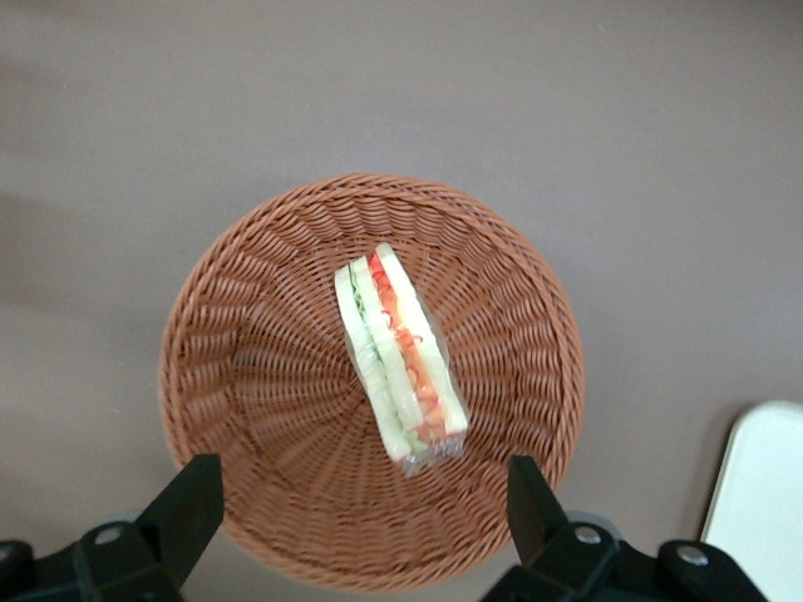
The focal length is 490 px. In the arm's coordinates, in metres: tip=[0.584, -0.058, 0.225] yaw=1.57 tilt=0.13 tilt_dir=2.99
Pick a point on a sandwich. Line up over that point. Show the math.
Sandwich: at (399, 358)
Where the gripper would land: (378, 395)
Offset right in the image ≈ 0.012 m
Offset up in the image ≈ 0.020 m
Image right, in the arm's axes = (cos(yaw), sin(yaw)) = (cos(1.57), sin(1.57)) = (0.001, 1.000)
Image up, in the arm's axes = (-sin(yaw), cos(yaw)) = (-1.000, 0.001)
Move = offset right × image right + offset up × image up = 0.012 × (0.001, 1.000) + 0.020 × (-1.000, 0.001) = (-0.020, 0.012) m
Target = tip + move = (0.584, -0.058) + (-0.020, 0.012) = (0.564, -0.046) m
Distance to move = √((-0.020)² + 0.012²) = 0.023 m
Lined up before the move (within 0.02 m)? 0.023 ≥ 0.02, so no
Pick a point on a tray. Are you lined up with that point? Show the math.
Tray: at (764, 503)
Where the gripper would land: (378, 395)
Offset right in the image ≈ 0.314 m
Offset up in the image ≈ -0.122 m
Image right, in the arm's axes = (cos(yaw), sin(yaw)) = (cos(1.57), sin(1.57)) = (0.001, 1.000)
Image up, in the arm's axes = (-sin(yaw), cos(yaw)) = (-1.000, 0.001)
Move = offset right × image right + offset up × image up = 0.314 × (0.001, 1.000) + (-0.122) × (-1.000, 0.001) = (0.122, 0.314) m
Target = tip + move = (0.584, -0.058) + (0.122, 0.314) = (0.706, 0.256) m
Distance to move = √(0.122² + 0.314²) = 0.337 m
Lined up (within 0.02 m)? 0.337 ≥ 0.02, so no
